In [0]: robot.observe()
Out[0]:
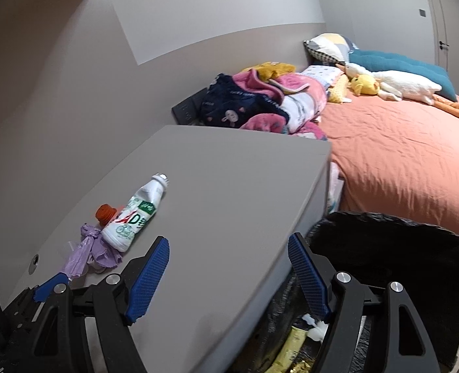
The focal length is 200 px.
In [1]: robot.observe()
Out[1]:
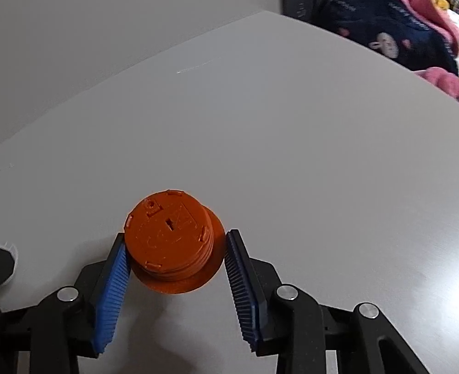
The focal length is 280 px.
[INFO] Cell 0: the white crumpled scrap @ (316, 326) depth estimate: 324 mm
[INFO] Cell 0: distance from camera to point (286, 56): 1074 mm
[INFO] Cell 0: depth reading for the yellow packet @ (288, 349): 300 mm
